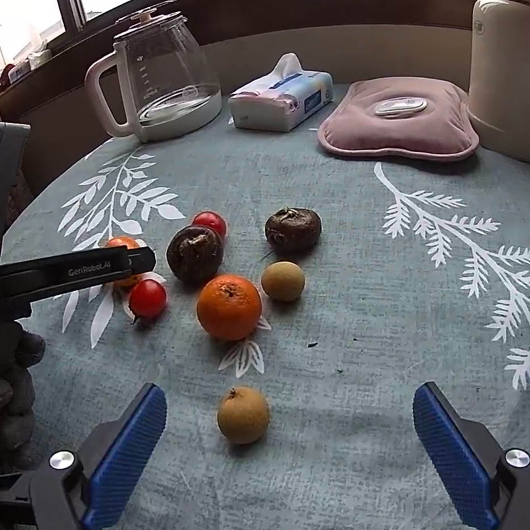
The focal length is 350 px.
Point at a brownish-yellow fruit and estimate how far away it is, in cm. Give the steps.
Position in the image: (244, 415)
Opposite edges: (218, 407), (268, 424)
Apparent size = sqrt((268 - 218)^2 + (424 - 407)^2) = 53 px
True size: about 2.5 cm
Distance from the camera = focal length * true size / apparent size = 350 * 2.5 / 53 = 16.5 cm
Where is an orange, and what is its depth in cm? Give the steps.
Position in the image: (228, 307)
Opposite edges: (219, 338), (238, 275)
Apparent size = sqrt((238 - 219)^2 + (338 - 275)^2) = 66 px
True size: about 3.8 cm
Distance from the camera = focal length * true size / apparent size = 350 * 3.8 / 66 = 20.2 cm
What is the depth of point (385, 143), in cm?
31.0
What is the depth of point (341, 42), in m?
0.491
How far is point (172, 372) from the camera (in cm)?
20.2
